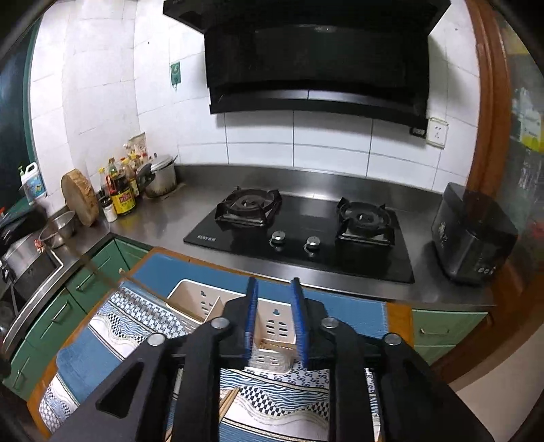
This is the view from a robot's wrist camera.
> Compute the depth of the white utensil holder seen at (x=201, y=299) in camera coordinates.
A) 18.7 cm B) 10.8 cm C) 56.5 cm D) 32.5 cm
D) 32.5 cm
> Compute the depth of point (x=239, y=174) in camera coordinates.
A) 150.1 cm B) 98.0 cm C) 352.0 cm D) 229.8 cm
B) 98.0 cm
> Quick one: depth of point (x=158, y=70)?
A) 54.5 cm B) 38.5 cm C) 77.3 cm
C) 77.3 cm
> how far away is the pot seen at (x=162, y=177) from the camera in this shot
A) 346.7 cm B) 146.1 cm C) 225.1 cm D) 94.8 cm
D) 94.8 cm
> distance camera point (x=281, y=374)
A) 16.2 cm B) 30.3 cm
B) 30.3 cm
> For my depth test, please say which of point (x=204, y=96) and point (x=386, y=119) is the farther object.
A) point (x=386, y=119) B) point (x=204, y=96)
B) point (x=204, y=96)
